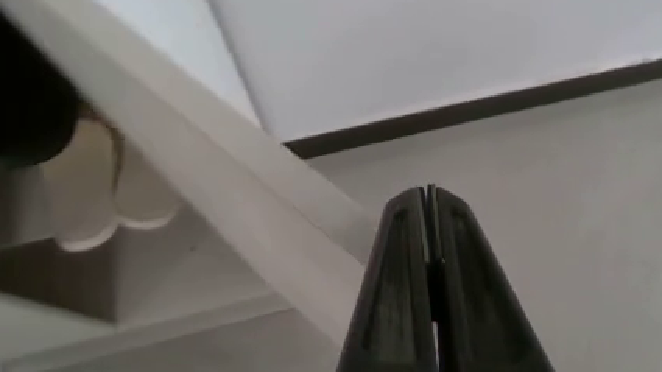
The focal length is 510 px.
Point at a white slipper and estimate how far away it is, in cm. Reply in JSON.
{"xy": [78, 171], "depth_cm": 58.6}
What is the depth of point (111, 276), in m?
0.835
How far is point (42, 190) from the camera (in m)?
0.607
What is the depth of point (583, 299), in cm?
95.9
